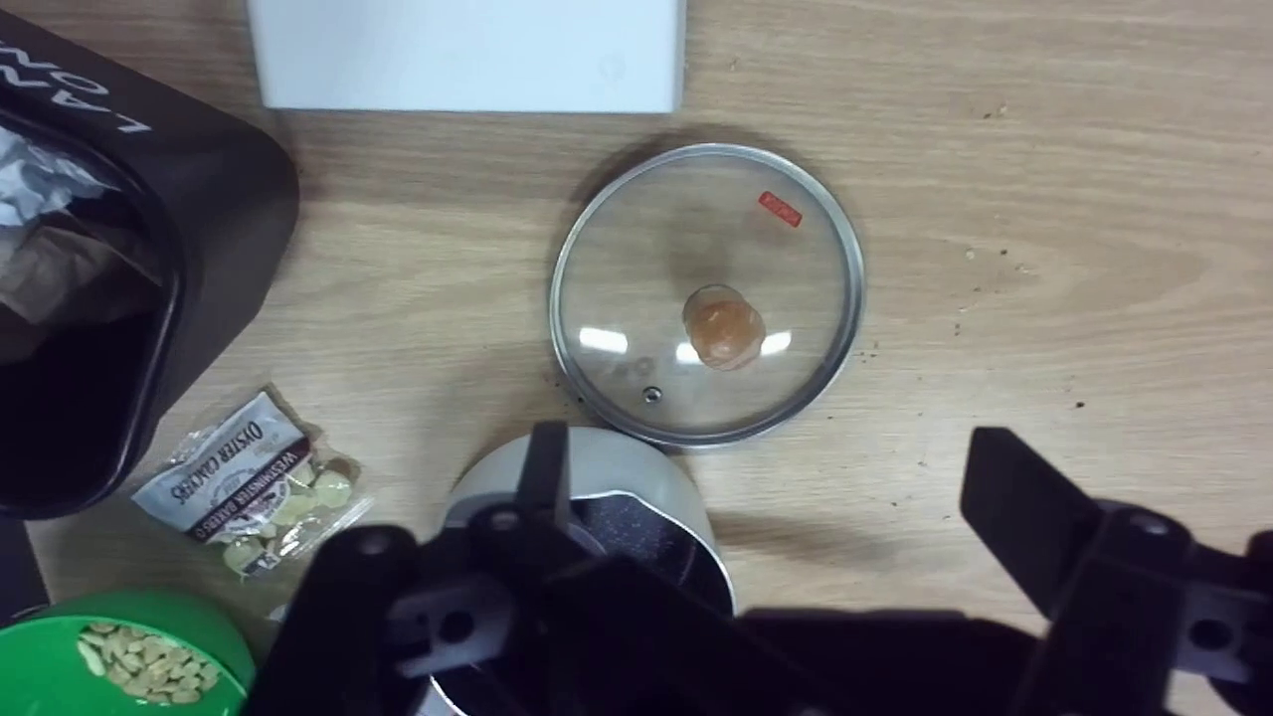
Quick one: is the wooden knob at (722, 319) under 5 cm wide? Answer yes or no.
Yes
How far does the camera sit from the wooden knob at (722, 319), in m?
Looks like 0.334 m.
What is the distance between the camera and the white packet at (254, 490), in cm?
Its depth is about 39.1 cm.
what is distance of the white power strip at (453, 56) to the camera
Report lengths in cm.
Roughly 29.2 cm.
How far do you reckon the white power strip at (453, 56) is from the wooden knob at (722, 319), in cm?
15.8 cm
